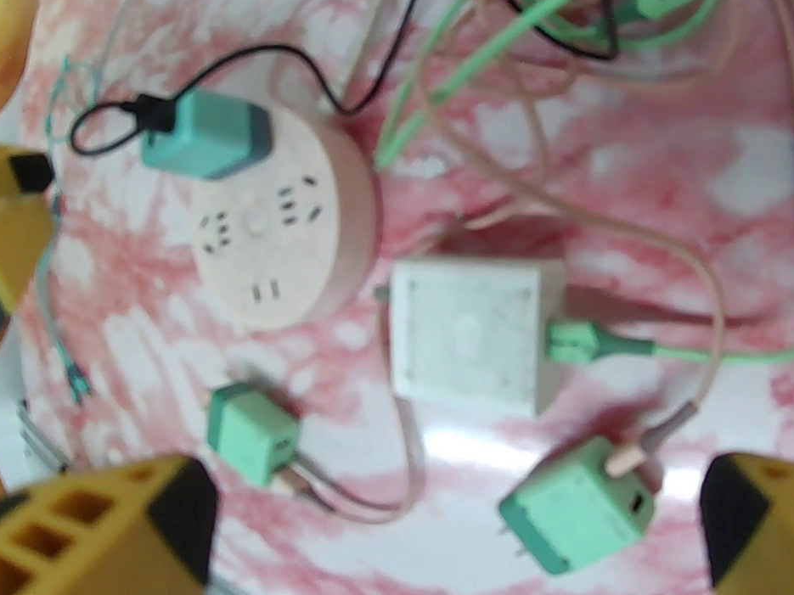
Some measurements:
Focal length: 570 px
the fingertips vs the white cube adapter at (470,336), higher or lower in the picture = lower
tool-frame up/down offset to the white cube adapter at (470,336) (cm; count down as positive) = 3.6
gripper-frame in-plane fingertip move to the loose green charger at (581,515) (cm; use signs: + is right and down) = 4.0, 8.4
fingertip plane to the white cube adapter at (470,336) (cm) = 9.4
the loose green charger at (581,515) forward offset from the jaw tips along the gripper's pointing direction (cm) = 5.1
